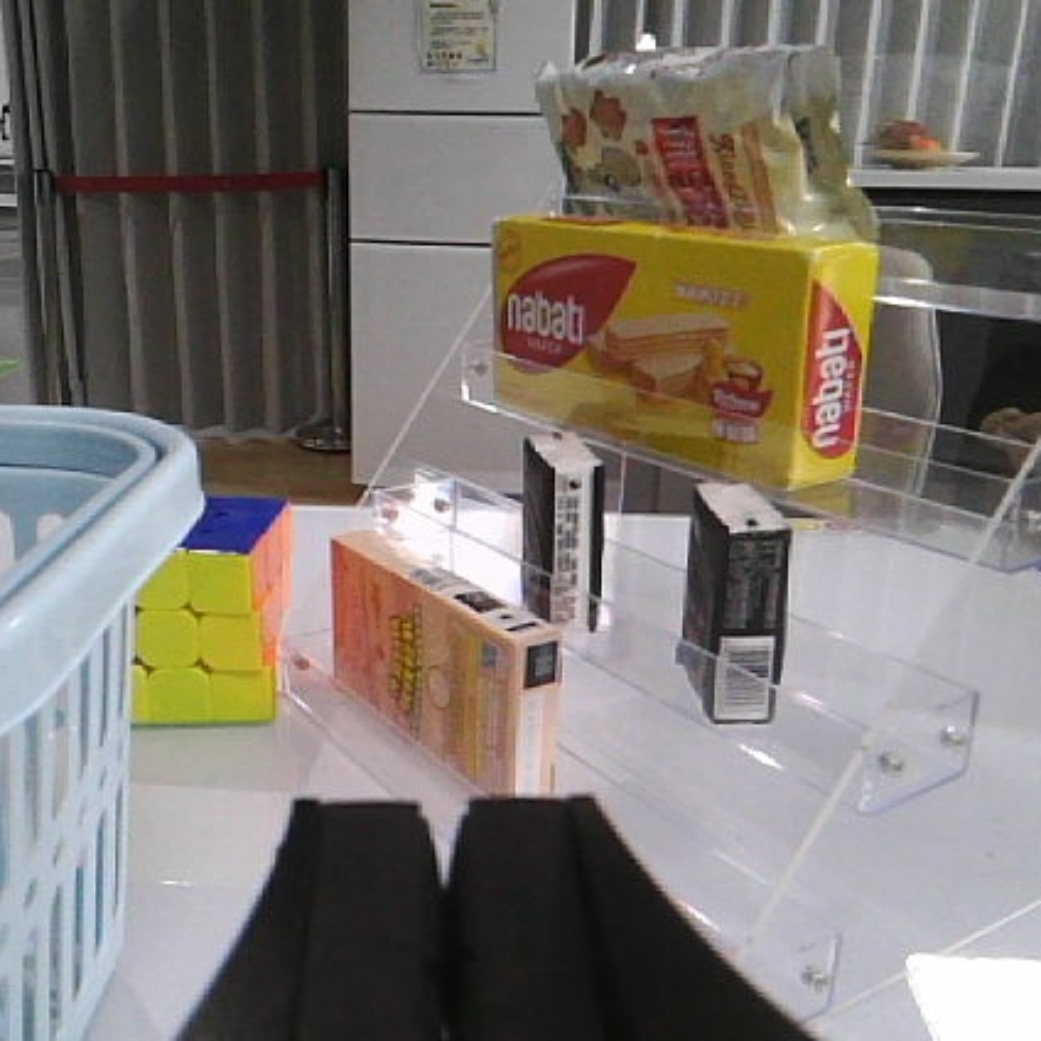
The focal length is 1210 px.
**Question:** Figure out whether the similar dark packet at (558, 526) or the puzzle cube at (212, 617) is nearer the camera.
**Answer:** The similar dark packet.

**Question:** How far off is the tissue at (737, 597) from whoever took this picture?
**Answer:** 41cm.

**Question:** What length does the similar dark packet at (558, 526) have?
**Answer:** 8cm.

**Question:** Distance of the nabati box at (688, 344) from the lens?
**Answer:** 49cm.

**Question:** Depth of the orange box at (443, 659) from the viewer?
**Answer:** 52cm.

